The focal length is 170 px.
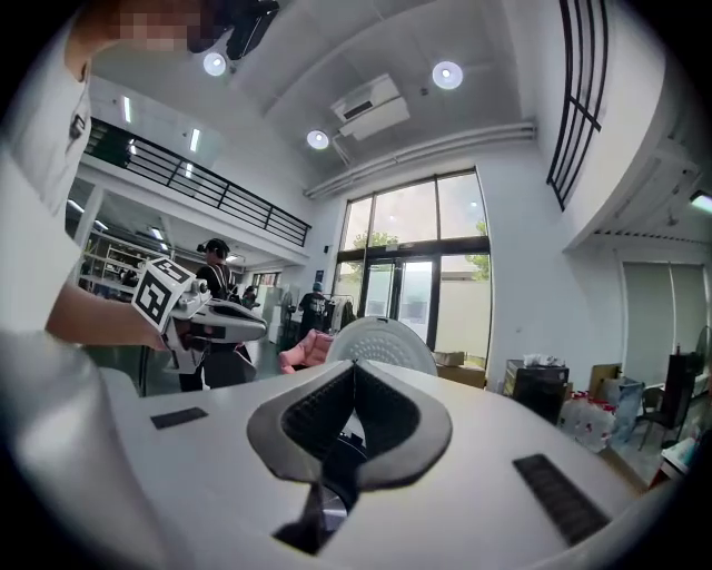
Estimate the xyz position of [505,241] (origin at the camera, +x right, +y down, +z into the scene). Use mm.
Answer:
(2370, -591, 2128)

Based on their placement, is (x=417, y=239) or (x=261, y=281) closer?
(x=417, y=239)

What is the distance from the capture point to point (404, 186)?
3.841 meters

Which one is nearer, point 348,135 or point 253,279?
point 348,135

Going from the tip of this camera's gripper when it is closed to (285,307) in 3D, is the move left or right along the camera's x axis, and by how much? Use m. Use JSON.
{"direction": "left", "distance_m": 1.741}

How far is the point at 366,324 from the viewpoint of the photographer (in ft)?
1.223

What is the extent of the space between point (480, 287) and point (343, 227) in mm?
3626

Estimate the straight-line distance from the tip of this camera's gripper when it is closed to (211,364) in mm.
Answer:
1449

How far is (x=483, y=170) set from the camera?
8.229 ft

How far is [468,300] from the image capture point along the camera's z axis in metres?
2.513

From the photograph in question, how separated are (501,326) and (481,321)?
14.92 inches

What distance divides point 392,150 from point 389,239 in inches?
90.92

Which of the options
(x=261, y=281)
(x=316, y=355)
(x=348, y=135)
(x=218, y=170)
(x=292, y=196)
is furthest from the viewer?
(x=261, y=281)

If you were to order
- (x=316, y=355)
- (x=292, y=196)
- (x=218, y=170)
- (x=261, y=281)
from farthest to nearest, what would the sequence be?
(x=261, y=281) → (x=292, y=196) → (x=218, y=170) → (x=316, y=355)

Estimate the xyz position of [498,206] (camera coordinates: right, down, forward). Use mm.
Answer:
(2454, -1237, 2258)

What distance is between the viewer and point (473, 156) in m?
2.614

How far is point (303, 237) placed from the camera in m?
4.930

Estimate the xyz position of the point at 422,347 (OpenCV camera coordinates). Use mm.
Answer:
(120, 128, 283)

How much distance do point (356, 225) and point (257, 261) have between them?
12.651 ft

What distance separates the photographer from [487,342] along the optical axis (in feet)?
7.072

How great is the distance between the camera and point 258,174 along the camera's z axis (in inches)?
145.62

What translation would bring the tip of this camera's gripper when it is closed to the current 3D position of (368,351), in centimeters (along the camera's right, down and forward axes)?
(3.3, 11.0, 24.9)

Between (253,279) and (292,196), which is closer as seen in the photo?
(292,196)

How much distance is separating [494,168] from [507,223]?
1.255 metres

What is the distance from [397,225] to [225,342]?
12.790 ft

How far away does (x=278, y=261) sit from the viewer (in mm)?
5265

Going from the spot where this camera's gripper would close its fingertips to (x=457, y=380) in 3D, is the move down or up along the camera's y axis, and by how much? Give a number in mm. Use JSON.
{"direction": "down", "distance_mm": 923}
